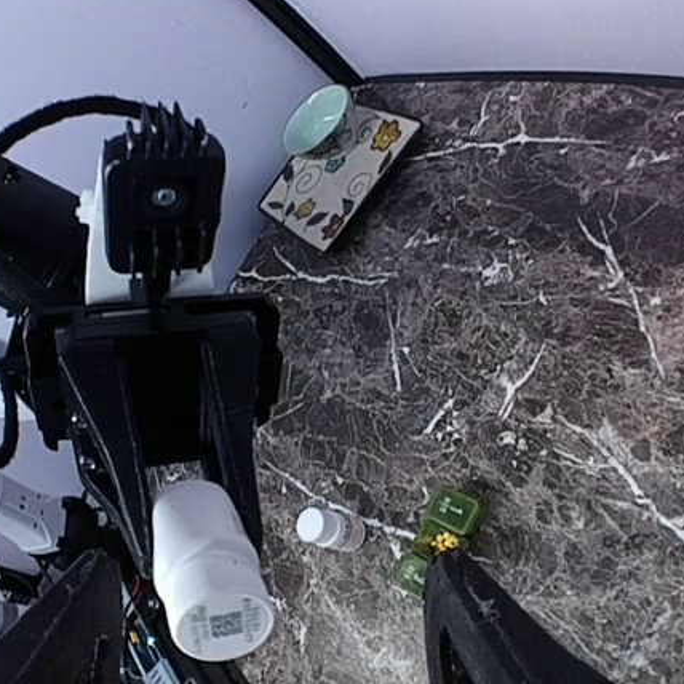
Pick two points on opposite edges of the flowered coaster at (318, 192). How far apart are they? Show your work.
True size ~ 20.7 cm
Edges: (289, 230), (382, 110)
Apparent size = sqrt((382 - 289)**2 + (230 - 110)**2) = 152 px
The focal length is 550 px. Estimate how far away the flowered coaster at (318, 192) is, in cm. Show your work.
Distance from the camera = focal length * true size / apparent size = 550 * 20.7 / 152 = 74.9 cm
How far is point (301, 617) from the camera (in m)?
0.447
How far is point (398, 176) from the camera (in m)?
0.640
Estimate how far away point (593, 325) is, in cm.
38.3
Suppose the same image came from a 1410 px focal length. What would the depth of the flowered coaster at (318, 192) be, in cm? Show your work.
Distance from the camera = focal length * true size / apparent size = 1410 * 20.7 / 152 = 192.0 cm
